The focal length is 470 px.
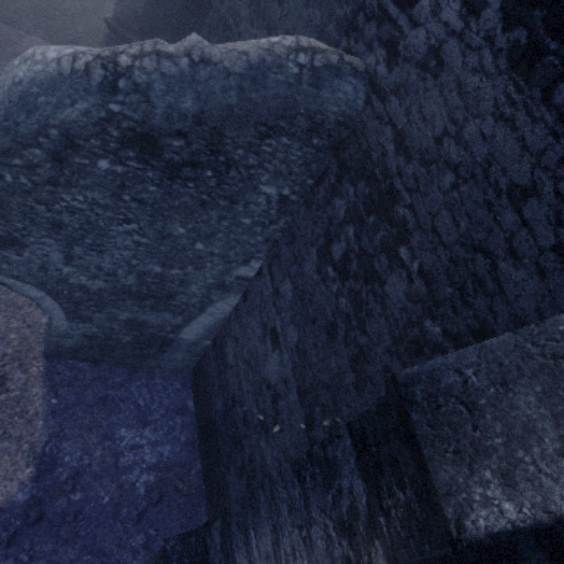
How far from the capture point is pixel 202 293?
5678 millimetres

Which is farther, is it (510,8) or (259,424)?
(259,424)

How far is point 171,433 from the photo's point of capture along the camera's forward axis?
628cm

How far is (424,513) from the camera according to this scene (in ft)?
5.51

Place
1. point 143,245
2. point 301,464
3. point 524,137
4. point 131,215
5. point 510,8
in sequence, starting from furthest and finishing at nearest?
point 143,245 → point 131,215 → point 510,8 → point 524,137 → point 301,464

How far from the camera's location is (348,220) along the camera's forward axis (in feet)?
13.4

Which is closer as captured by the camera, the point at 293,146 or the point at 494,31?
the point at 494,31

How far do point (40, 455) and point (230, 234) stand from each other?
3.33 m

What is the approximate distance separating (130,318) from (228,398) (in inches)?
59.6

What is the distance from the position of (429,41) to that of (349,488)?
10.3ft

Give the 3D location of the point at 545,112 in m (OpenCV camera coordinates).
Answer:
(1.47, -0.93, 2.58)

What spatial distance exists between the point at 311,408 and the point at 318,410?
4.7 inches

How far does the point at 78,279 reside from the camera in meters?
5.23

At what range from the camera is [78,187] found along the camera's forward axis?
4.38 metres

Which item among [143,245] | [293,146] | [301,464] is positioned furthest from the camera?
[143,245]

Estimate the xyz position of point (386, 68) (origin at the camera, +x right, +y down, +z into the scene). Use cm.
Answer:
(86, -169, 392)

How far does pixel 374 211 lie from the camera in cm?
377

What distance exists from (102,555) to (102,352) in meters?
2.42

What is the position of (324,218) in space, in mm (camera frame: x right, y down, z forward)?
(412, -560, 4399)

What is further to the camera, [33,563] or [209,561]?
[33,563]

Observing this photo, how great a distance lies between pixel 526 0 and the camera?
2.83 meters

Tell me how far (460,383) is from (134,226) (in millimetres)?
3824

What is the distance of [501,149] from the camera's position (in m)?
2.80
